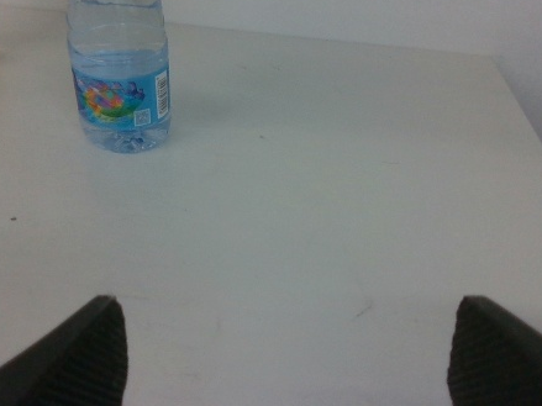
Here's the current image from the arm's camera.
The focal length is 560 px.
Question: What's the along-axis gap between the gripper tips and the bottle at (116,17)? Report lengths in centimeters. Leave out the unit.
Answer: 26.6

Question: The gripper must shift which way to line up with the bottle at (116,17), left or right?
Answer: left

